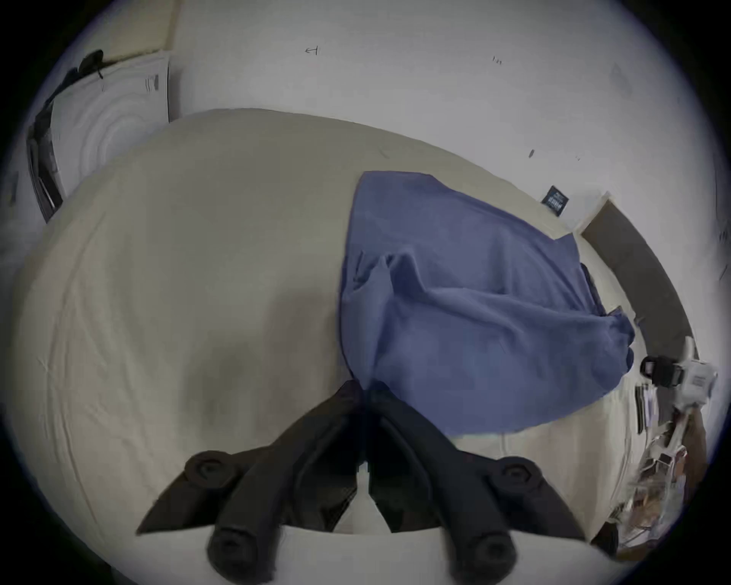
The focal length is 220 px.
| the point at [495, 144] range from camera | 653 millimeters |
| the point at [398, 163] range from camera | 370 millimeters |
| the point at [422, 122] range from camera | 633 millimeters |
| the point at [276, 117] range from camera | 489 millimeters |
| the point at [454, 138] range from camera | 666 millimeters |
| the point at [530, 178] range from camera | 733 millimeters |
